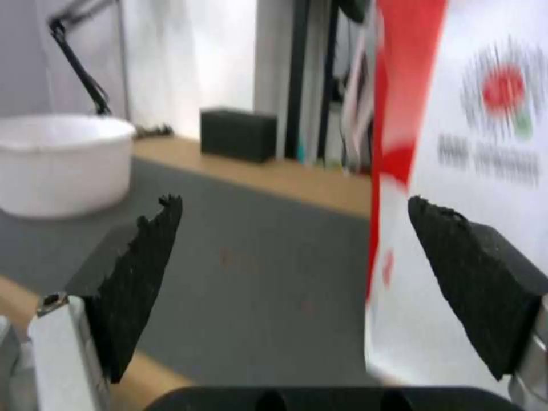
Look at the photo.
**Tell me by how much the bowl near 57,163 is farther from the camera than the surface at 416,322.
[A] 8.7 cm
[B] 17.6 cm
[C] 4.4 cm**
B

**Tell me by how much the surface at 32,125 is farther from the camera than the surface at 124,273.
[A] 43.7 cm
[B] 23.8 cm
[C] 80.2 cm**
A

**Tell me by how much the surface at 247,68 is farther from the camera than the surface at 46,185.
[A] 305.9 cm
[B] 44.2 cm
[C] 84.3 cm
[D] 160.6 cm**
B

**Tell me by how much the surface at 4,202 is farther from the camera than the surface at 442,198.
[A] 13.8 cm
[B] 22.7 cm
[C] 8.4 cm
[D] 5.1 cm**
B

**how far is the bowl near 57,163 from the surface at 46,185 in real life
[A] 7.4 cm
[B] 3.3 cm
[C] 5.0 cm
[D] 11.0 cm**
B

